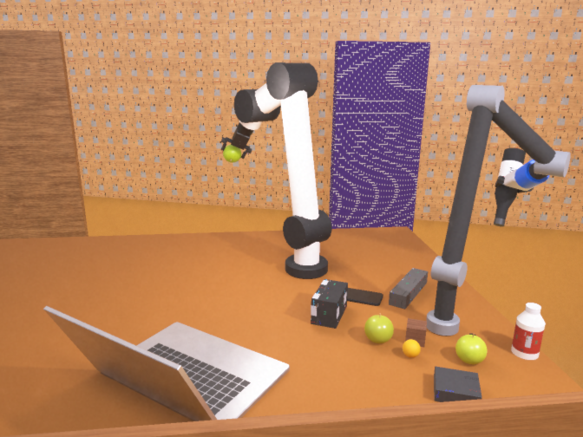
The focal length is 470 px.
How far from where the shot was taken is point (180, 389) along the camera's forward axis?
77.1cm

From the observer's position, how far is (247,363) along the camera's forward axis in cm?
102.0

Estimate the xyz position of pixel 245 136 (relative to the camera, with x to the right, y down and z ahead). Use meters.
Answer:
(-0.156, -0.276, 1.596)

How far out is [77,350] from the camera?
108.1cm

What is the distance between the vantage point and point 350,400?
93.1 centimetres

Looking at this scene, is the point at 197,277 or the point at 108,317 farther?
the point at 197,277

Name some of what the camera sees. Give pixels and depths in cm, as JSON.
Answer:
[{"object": "bottle", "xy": [505, 191], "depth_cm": 137.3}, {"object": "block", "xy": [416, 331], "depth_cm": 110.1}, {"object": "phone", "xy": [364, 296], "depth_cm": 132.7}, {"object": "laptop", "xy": [166, 382], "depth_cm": 78.5}]

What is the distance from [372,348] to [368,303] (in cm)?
20.9

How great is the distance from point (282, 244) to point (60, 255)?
761mm

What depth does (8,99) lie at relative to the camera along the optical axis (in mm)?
2452

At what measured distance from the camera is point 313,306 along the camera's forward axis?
118.3 centimetres

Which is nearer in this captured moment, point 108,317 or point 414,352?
point 414,352

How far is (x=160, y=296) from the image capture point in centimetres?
133.3

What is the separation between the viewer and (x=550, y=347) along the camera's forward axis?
2256 mm

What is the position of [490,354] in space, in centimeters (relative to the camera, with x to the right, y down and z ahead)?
(45.5, 31.1, 108.4)

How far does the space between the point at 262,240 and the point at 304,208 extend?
0.39 metres

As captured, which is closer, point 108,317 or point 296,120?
point 108,317

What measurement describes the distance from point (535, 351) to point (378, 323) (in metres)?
0.35
